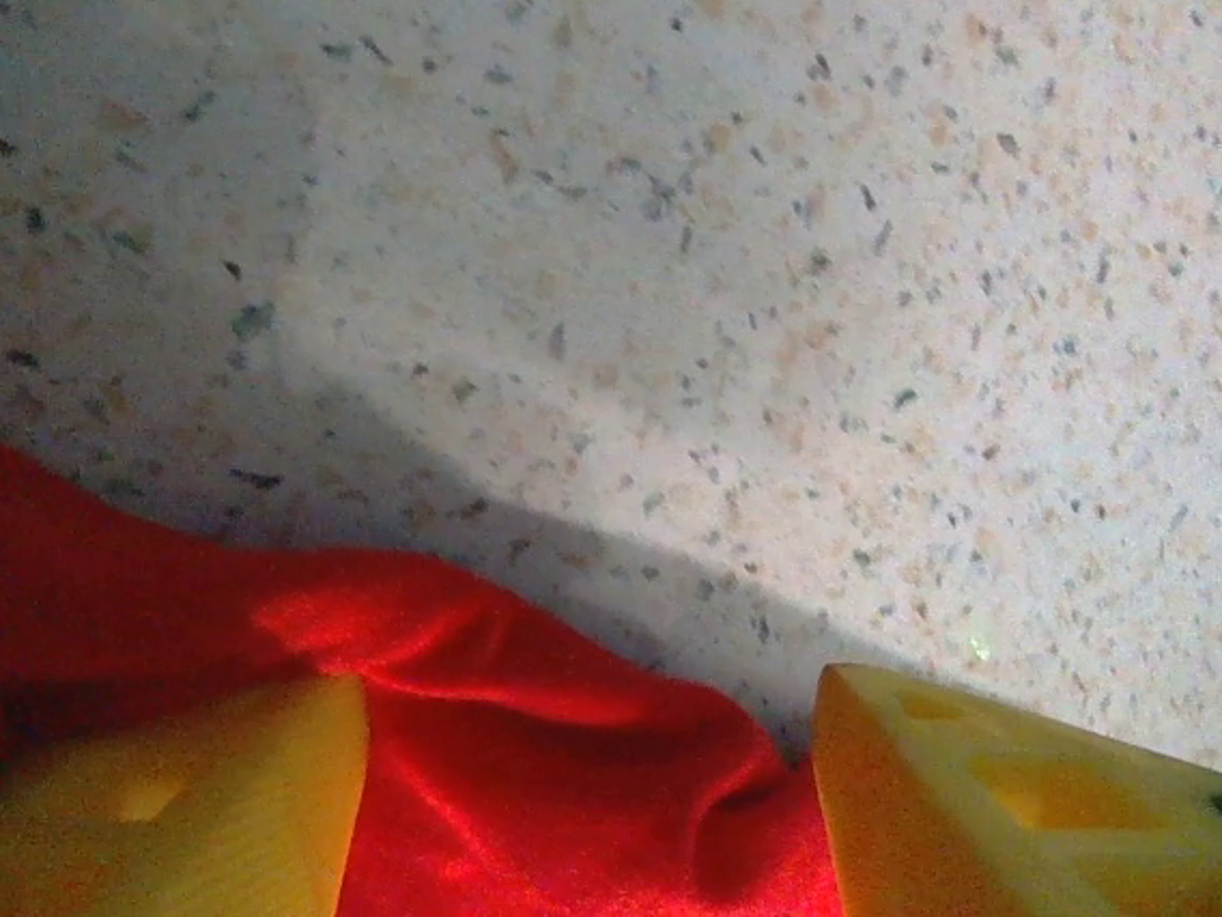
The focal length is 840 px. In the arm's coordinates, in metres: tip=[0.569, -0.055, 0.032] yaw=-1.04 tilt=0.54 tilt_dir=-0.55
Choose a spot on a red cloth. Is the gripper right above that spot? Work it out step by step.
Red cloth: at (549, 778)
Spot straight below the gripper: (560, 676)
Gap right in the picture ≈ -0.001 m
Gap up in the picture ≈ -0.013 m
Picture right, in the arm's axes = (cos(yaw), sin(yaw)) = (cos(-1.04), sin(-1.04)) = (0.506, -0.862)
Picture up, in the arm's axes = (-sin(yaw), cos(yaw)) = (0.862, 0.506)
Move = gap right × picture right + gap up × picture up = -0.001 × (0.506, -0.862) + (-0.013) × (0.862, 0.506) = (-0.012, -0.006) m
Goal = tip + move = (0.569, -0.055) + (-0.012, -0.006) = (0.557, -0.061) m
Length of the move = √((-0.012)² + (-0.006)²) = 0.013 m
Lined up (within 0.02 m)? 0.013 < 0.02, so yes
